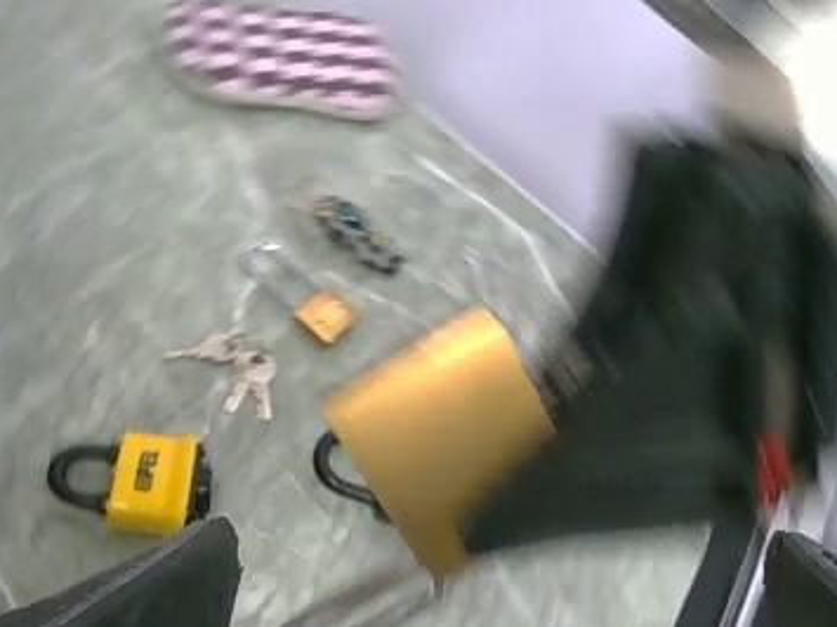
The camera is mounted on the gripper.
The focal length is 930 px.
Q: Which side would I find the key located at (253, 364) on relative to my fingers, left or right? Answer in a sentence.
A: Relative to the end effector, the key located at (253, 364) falls on the left.
Q: Which way should the end effector shift to line up with the yellow padlock located at (159, 470), left or right? Answer in a sentence.
A: The side of the gripper that the yellow padlock located at (159, 470) is on is the left.
Q: fingertips to the yellow padlock located at (159, 470), forward component along the approach axis only in centimetres? Answer in a sentence.
A: The remaining forward travel before the fingers are even with the yellow padlock located at (159, 470) is 17.5 cm.
Q: How far in front of the tool tip does the key located at (253, 364) sit along the approach axis, ignoring sideways offset in centimetres? Answer in a sentence.
A: Depth-wise, along the approach, the key located at (253, 364) lies in front of the fingers by 26.8 cm.
